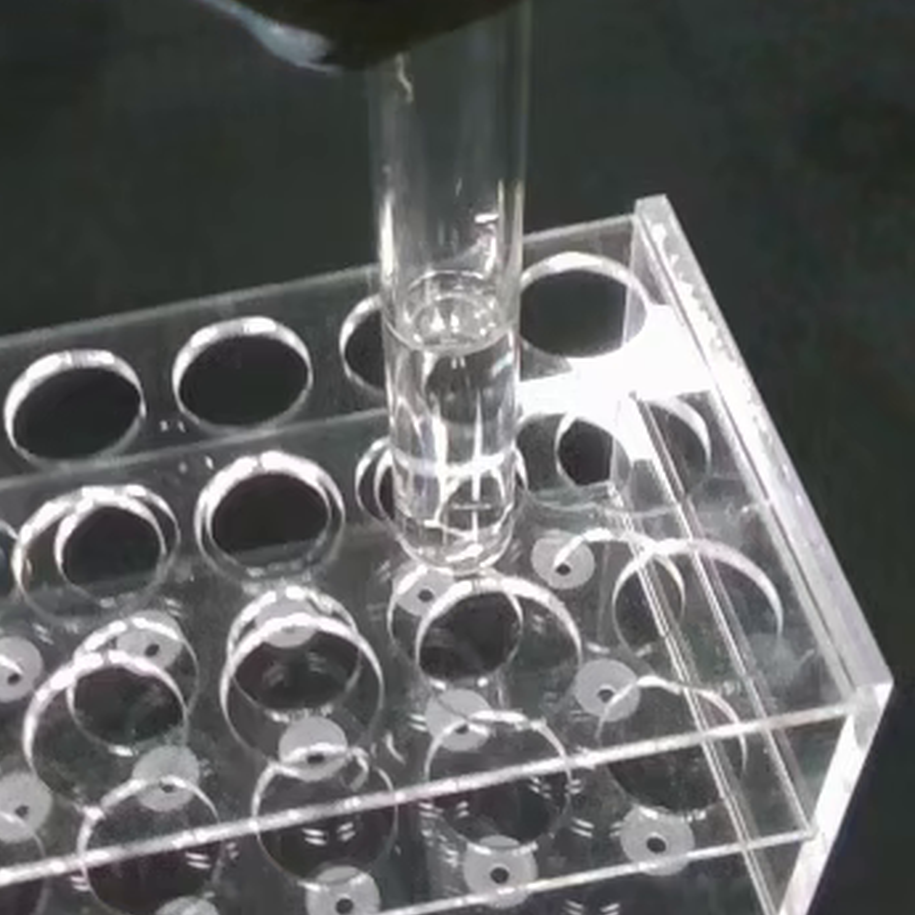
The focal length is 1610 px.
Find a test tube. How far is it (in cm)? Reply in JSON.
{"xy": [449, 102], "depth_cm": 16.3}
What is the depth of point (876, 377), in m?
0.303
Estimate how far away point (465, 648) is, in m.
0.214
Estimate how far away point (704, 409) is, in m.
0.216
